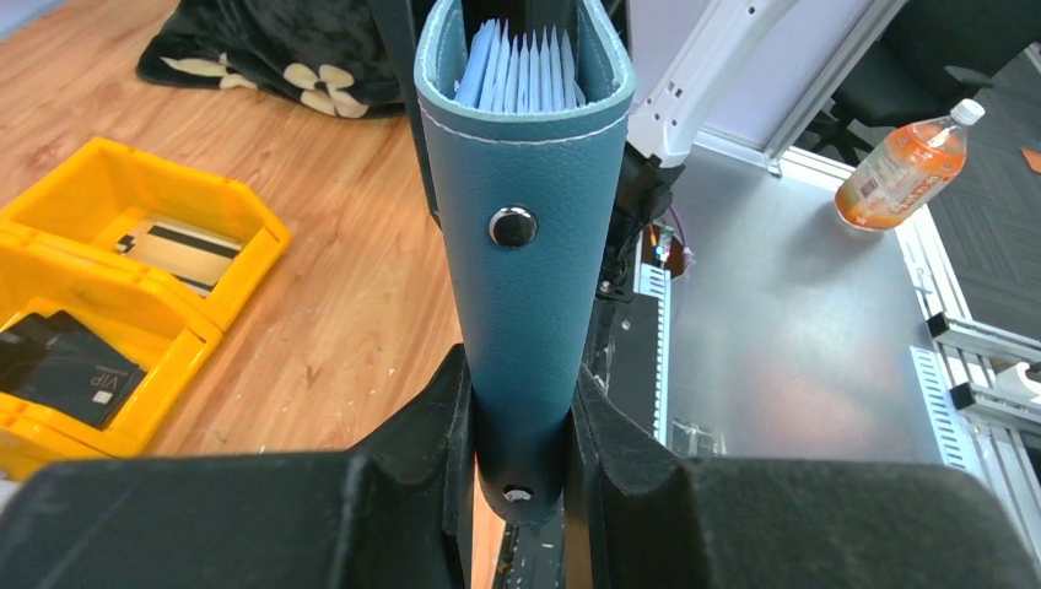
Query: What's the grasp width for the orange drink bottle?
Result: 10.6 cm
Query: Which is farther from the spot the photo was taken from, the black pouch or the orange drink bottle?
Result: the orange drink bottle
